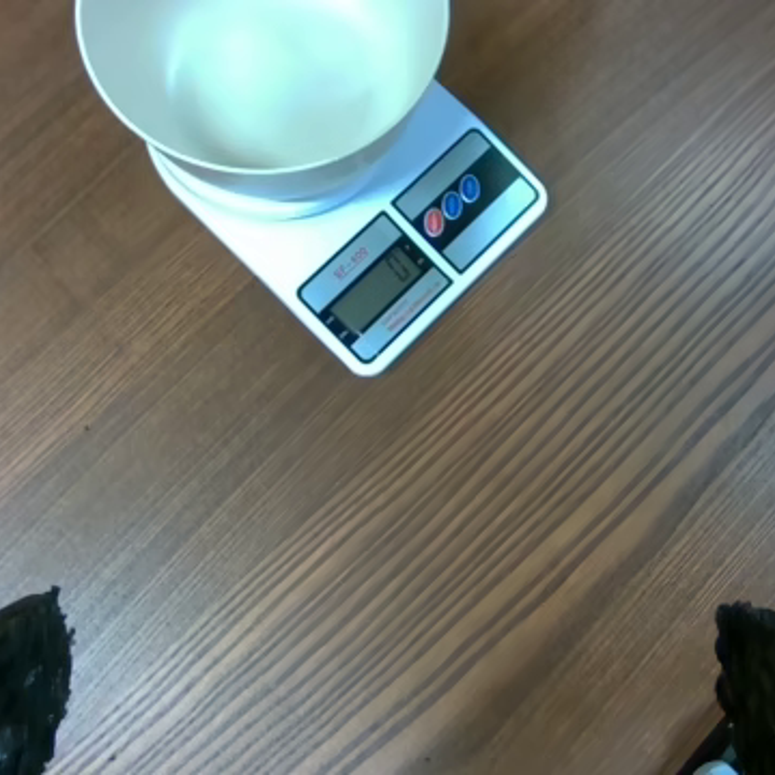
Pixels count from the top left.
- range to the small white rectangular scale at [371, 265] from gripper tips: 29.9 centimetres.
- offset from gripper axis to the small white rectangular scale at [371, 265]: Left by 2.1 centimetres and down by 3.4 centimetres.
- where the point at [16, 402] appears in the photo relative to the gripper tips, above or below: Above.
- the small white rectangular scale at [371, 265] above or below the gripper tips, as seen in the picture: Above.
